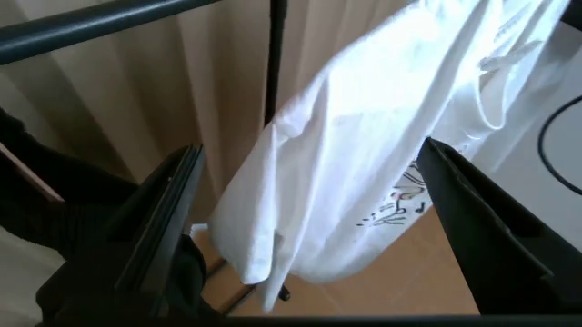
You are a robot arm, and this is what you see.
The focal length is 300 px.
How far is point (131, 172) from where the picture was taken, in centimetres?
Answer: 79.6 centimetres
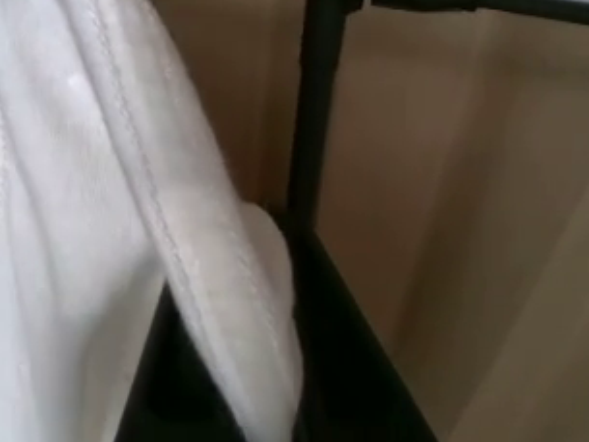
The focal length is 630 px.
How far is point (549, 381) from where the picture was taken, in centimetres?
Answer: 80.1 centimetres
